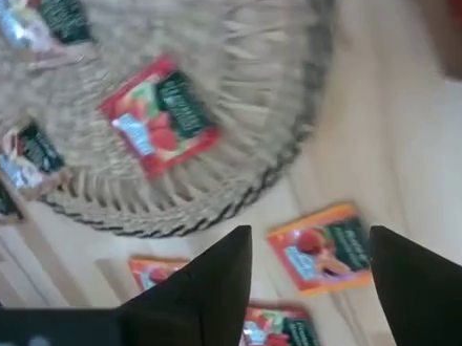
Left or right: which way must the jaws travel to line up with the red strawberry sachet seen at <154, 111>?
Left.

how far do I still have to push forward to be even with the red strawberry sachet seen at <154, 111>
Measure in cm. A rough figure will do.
14 centimeters.

